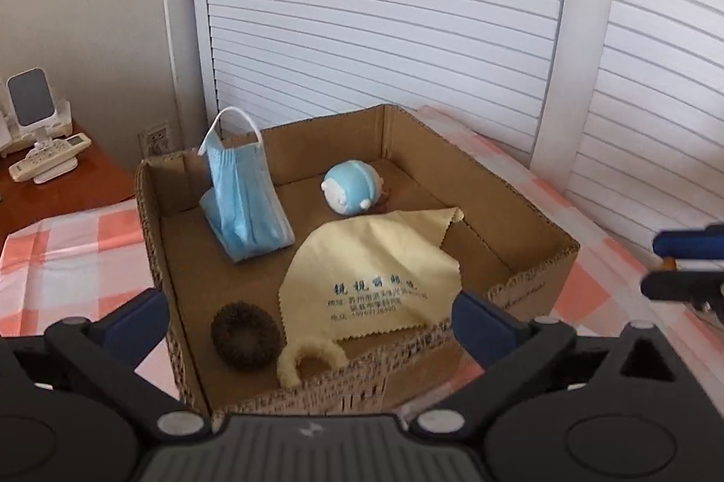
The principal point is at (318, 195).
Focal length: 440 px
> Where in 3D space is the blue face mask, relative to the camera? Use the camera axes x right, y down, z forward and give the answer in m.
(-0.044, 0.022, 0.319)
